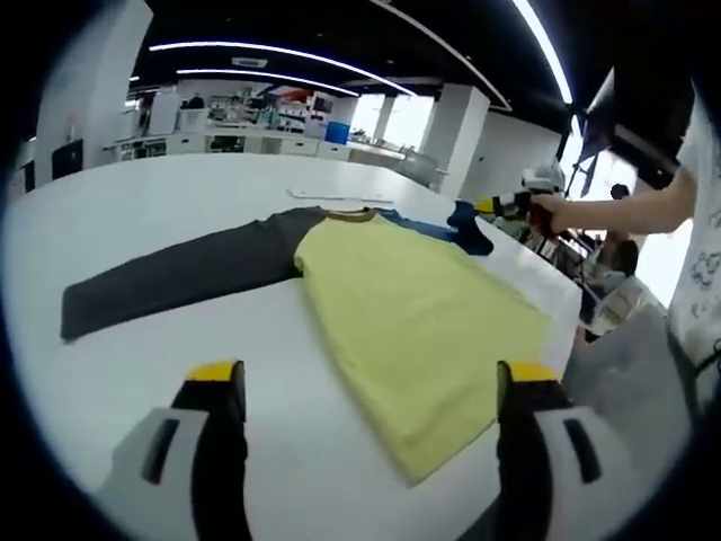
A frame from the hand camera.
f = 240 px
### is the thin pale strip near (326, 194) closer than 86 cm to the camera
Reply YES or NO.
YES

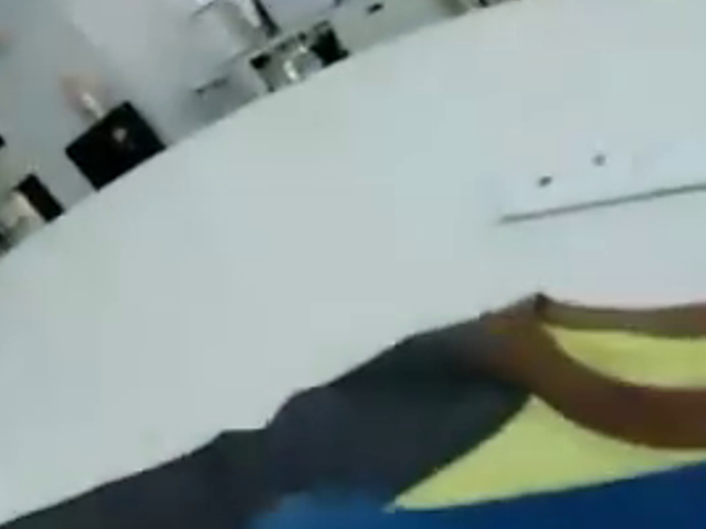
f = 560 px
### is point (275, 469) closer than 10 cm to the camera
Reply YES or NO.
NO

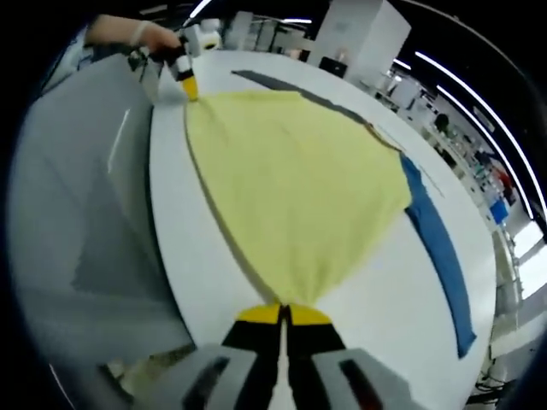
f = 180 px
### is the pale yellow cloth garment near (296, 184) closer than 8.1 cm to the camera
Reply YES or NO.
NO

